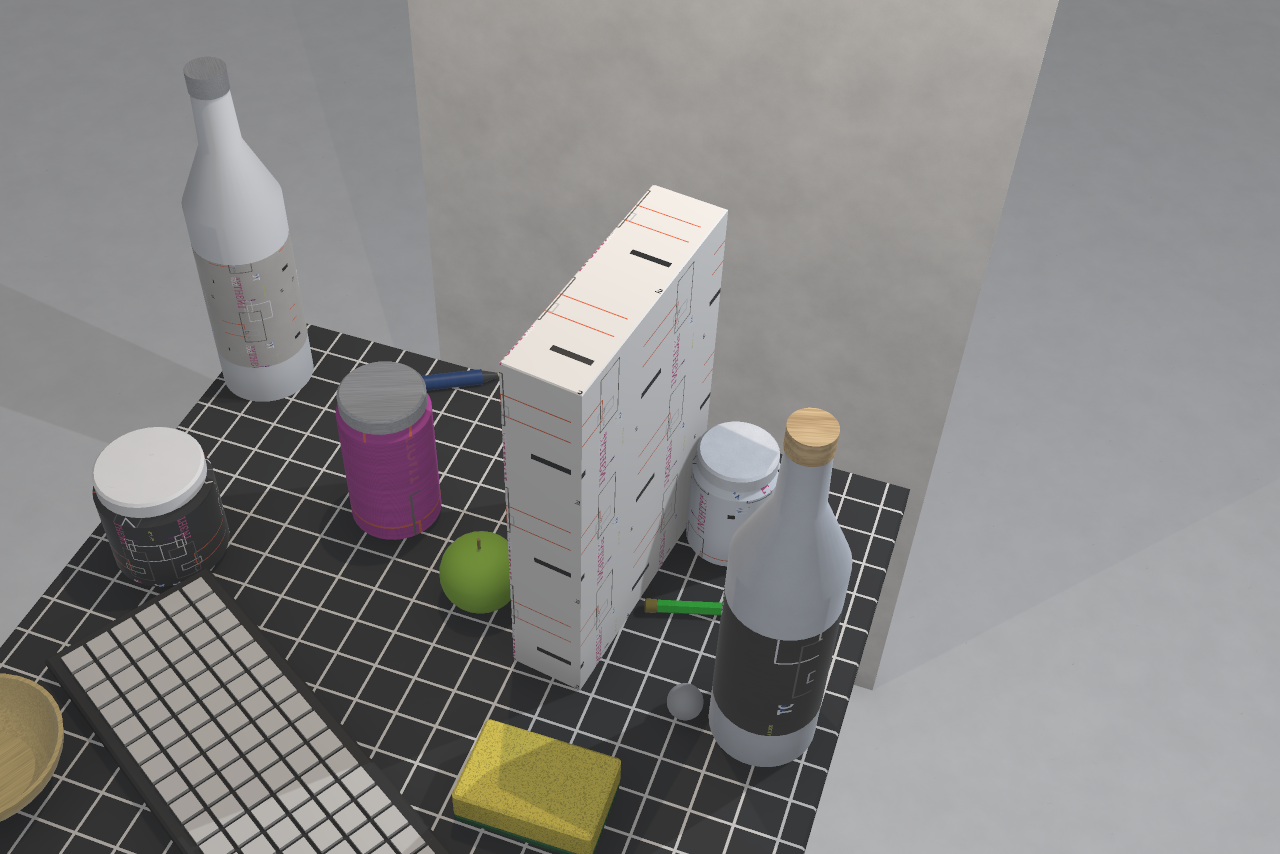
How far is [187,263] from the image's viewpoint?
98.96 inches

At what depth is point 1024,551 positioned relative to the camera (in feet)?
6.99

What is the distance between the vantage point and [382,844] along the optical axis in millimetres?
931

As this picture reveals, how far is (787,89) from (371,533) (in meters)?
0.58

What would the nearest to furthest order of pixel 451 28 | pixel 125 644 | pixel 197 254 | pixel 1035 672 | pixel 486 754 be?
pixel 486 754, pixel 125 644, pixel 197 254, pixel 451 28, pixel 1035 672

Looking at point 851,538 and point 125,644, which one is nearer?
point 125,644

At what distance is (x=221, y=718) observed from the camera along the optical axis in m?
0.99

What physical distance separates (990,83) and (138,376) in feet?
5.07

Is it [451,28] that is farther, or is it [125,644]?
[451,28]

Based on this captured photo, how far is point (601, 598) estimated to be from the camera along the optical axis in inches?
39.26

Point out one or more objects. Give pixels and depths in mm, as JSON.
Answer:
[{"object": "jar", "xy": [159, 506], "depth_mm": 1020}, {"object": "pencil", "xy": [682, 607], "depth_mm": 1076}]

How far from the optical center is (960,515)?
2173 millimetres

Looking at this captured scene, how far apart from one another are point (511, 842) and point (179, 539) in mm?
330

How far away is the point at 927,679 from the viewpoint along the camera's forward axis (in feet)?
6.45

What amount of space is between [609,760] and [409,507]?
0.26 metres

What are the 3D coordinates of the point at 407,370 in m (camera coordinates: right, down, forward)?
(-0.171, -0.042, 1.061)

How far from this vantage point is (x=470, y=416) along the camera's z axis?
1.22m

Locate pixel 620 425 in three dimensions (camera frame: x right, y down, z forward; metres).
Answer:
(-0.012, -0.001, 0.898)
